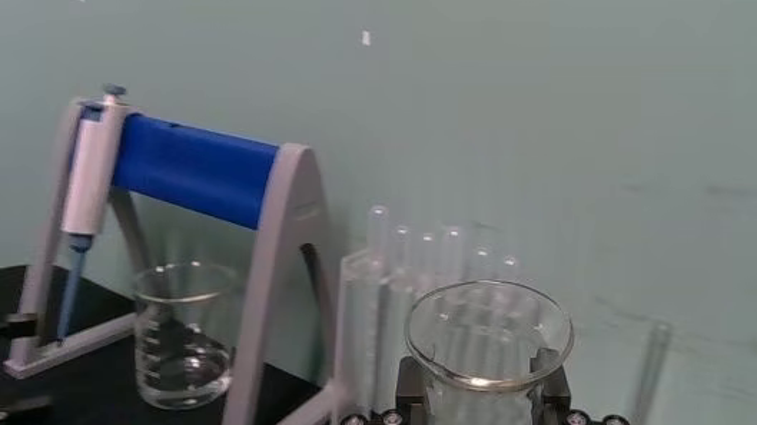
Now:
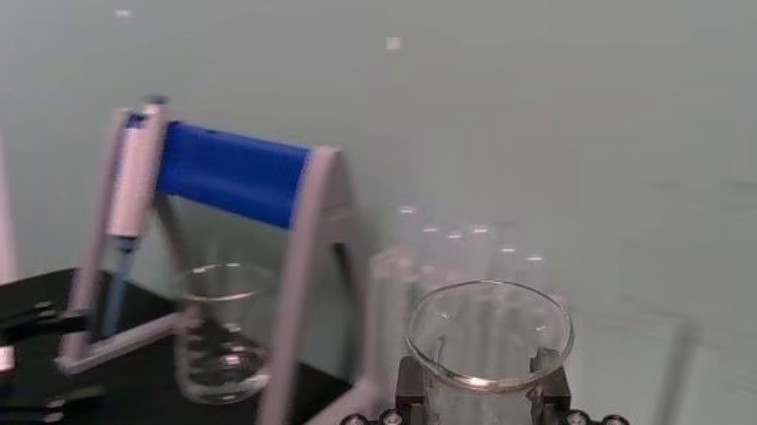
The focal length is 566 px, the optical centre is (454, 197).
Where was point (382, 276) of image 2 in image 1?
[352, 278]
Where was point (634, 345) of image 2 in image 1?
[607, 348]
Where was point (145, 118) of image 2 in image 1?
[101, 109]
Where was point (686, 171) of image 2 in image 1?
[661, 174]
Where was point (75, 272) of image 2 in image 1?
[27, 270]
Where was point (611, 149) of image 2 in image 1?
[588, 151]
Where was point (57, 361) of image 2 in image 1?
[5, 364]
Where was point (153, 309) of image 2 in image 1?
[108, 310]
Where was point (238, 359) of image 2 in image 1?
[199, 362]
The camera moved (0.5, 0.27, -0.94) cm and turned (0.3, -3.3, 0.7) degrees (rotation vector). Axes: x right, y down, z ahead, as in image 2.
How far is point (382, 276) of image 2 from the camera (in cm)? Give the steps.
Match in image 1: (352, 278)
Lens distortion: small
Without the rotation = (352, 278) rotated by (-0.3, 3.3, -0.7) degrees = (386, 281)
Shift in y = 281 - 276 = 5 px, too small to triangulate
Depth: about 46.7 cm
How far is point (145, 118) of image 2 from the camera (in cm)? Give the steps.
Match in image 1: (101, 109)
Lens distortion: small
Without the rotation = (101, 109) rotated by (-0.3, 3.3, -0.7) degrees = (144, 119)
Shift in x = 144 - 145 = -1 px, too small to triangulate
Depth: about 52.7 cm
